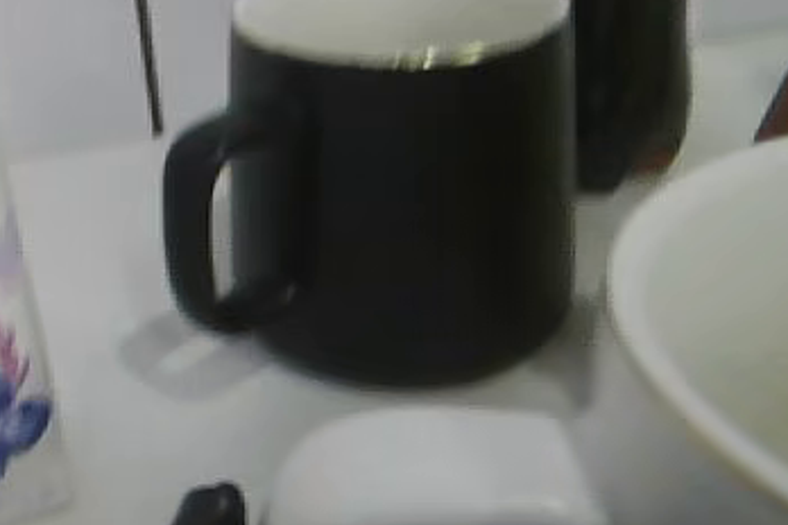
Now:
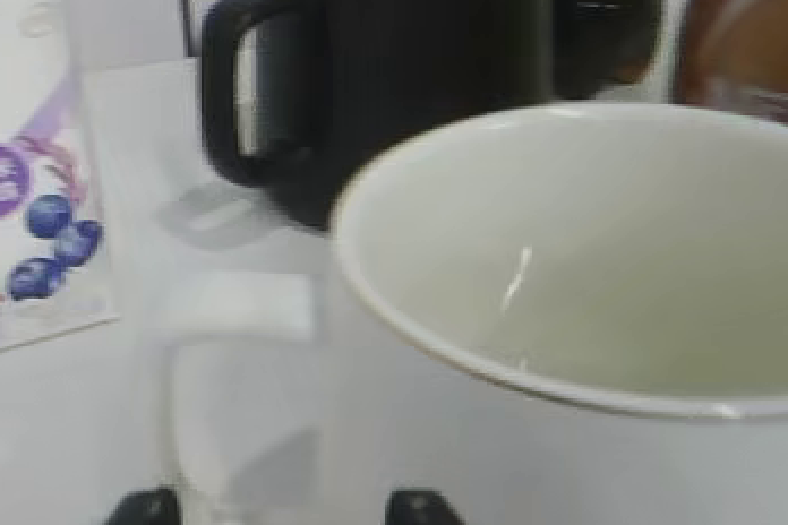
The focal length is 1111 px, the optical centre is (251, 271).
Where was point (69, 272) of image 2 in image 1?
[11, 460]
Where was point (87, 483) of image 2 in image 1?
out of view
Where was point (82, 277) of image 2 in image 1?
[28, 462]
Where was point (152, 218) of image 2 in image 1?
[112, 356]
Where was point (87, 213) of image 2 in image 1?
[31, 388]
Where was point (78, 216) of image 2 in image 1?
[20, 395]
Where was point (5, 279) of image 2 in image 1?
out of view
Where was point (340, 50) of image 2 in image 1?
[329, 184]
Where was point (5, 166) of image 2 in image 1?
out of view
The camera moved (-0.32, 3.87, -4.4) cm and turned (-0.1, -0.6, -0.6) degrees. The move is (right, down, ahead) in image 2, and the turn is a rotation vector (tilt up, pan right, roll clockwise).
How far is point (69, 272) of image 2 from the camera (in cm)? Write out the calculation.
In image 1: (11, 460)
Lens distortion: small
Without the rotation = (11, 460) rotated by (0.1, 0.6, 0.6) degrees = (21, 455)
Disparity in y = 455 - 272 = 183 px
Pixels from centre = 455 - 271 = 184 px
Depth = (focal length * move down - pixels from centre * move ahead) / disparity = (1111 * 3.87 - 184 * (-4.4)) / 183 = (4299.57 - (-809.6)) / 183 = 5109.17 / 183 = 27.9 cm
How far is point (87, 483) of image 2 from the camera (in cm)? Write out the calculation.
In image 1: out of view, so can't triangulate
Estimated depth ≈ 23.6 cm
